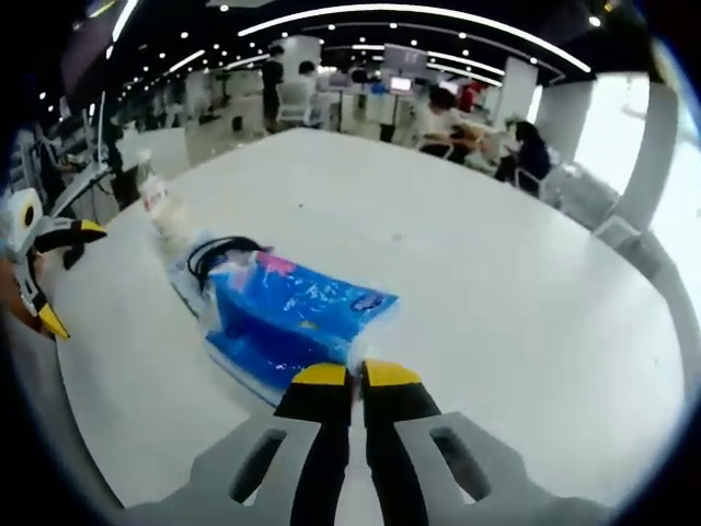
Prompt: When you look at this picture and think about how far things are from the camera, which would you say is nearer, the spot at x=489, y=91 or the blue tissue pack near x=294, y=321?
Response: The blue tissue pack near x=294, y=321, I think.

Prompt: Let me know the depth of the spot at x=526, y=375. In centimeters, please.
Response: 20.8 centimeters or so.

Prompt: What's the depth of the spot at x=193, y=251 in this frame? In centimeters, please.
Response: It's about 28.9 centimeters away.

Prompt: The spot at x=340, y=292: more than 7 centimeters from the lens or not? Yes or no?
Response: yes

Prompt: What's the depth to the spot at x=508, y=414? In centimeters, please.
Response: 17.4 centimeters, roughly.

